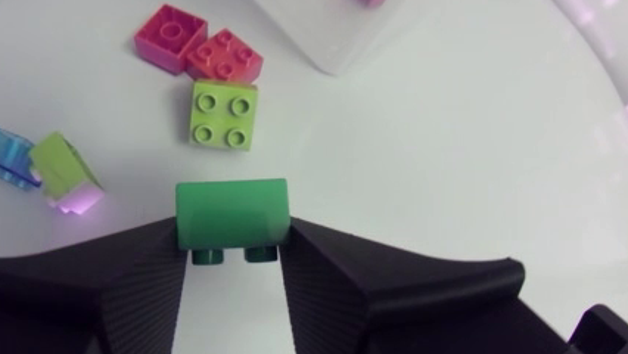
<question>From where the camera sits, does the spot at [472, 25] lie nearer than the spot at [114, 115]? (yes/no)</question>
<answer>no</answer>
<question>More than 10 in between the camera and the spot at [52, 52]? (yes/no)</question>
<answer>no</answer>
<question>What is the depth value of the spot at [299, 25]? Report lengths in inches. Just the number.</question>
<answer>8.5</answer>
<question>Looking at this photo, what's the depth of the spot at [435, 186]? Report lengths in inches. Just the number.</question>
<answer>8.3</answer>
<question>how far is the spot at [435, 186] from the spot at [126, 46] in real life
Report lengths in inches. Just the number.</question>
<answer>8.6</answer>
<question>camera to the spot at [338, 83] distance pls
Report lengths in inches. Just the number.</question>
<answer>8.3</answer>
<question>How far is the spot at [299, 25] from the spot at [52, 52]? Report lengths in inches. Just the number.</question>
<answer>6.8</answer>
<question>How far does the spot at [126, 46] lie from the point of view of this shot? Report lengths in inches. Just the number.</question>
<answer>6.8</answer>
